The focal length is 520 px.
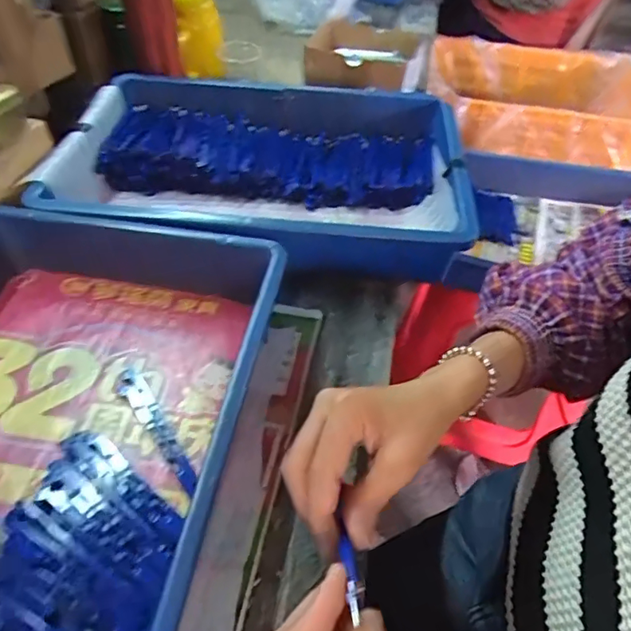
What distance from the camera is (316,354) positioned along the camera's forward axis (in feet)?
1.59

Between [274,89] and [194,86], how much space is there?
10.1 cm

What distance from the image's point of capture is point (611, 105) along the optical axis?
120.3 cm

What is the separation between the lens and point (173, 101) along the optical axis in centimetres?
64.9

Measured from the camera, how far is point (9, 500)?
0.36 meters

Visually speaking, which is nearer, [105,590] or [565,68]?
[105,590]

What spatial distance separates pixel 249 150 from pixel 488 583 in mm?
540

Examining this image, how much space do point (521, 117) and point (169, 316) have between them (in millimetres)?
890

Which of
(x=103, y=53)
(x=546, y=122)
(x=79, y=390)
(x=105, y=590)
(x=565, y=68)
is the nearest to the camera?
(x=105, y=590)

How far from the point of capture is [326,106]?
2.165 ft

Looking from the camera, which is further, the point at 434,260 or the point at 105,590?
the point at 434,260

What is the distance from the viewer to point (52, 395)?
0.42 metres

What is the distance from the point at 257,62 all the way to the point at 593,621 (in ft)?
2.46

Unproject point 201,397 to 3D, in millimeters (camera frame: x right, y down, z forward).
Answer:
(-96, 69, 435)

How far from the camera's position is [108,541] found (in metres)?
0.34

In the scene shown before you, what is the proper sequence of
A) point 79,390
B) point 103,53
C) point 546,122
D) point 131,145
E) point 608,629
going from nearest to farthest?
point 608,629
point 79,390
point 131,145
point 103,53
point 546,122

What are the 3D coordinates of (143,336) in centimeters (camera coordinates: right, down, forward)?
(-15.7, 1.9, 47.0)

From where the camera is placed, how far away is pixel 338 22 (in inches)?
35.98

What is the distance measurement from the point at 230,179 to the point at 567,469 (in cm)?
44.6

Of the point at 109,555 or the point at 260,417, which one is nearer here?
the point at 109,555

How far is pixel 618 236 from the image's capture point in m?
0.37

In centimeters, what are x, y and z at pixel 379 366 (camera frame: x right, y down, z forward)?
(5.9, 4.6, 47.4)

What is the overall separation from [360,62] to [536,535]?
70.0 centimetres
